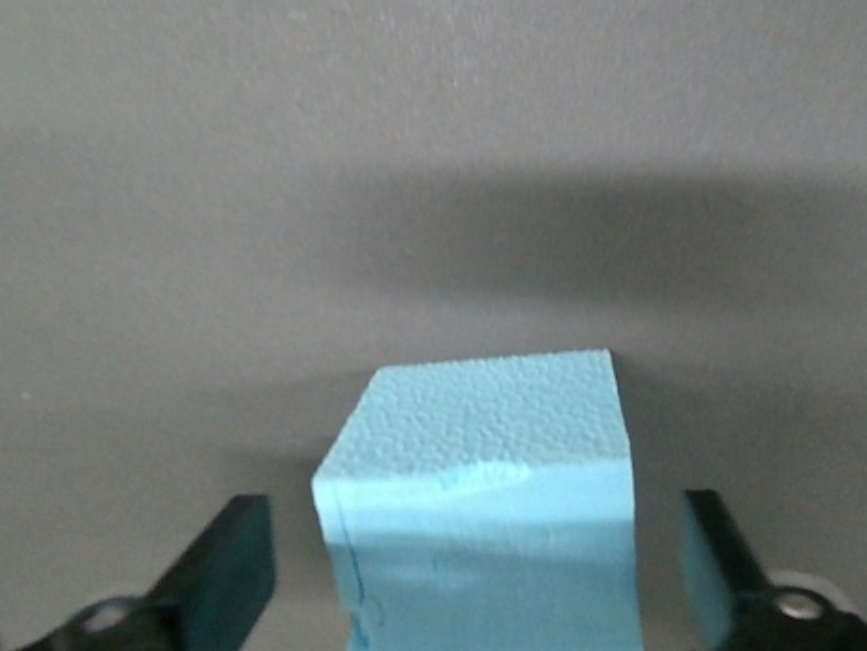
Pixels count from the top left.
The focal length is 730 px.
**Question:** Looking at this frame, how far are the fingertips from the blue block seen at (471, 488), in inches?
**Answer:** 1.7in

